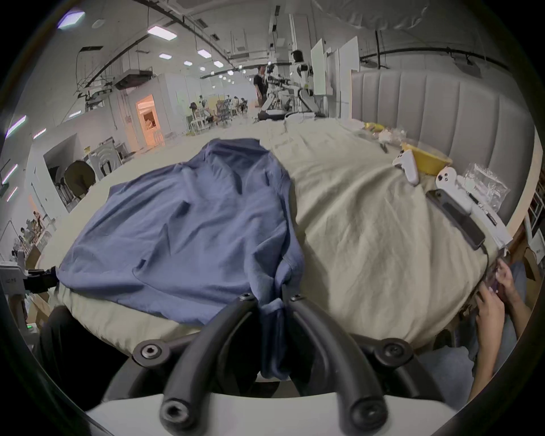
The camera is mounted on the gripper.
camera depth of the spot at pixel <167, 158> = 59.4 centimetres
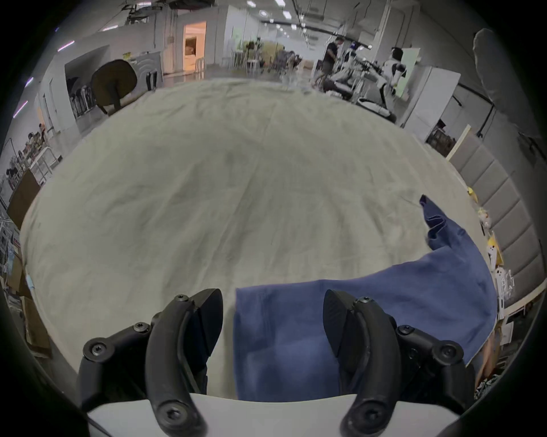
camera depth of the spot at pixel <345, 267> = 14.6 centimetres
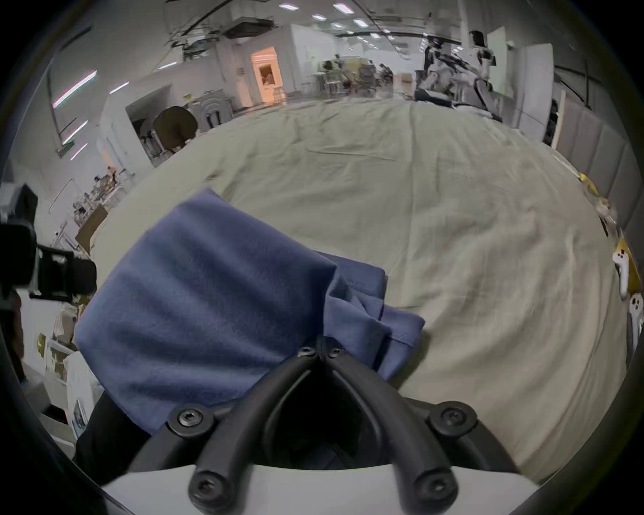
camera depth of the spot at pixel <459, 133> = 30.6 centimetres
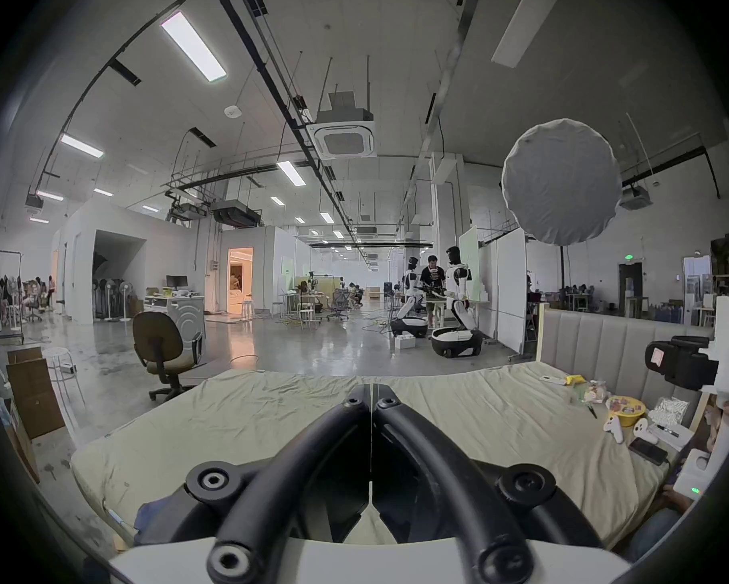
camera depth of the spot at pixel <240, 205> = 601.9 centimetres
